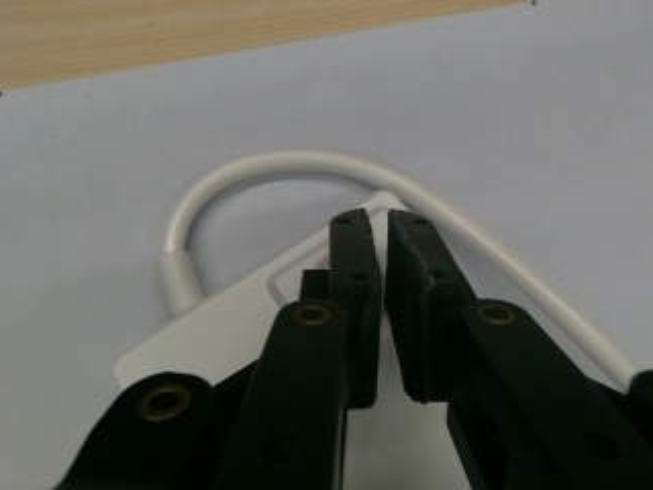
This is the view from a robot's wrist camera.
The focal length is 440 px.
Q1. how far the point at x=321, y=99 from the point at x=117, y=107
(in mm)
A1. 71 mm

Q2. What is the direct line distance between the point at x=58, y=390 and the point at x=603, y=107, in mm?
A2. 206 mm

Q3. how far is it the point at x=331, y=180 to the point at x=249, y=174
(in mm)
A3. 27 mm

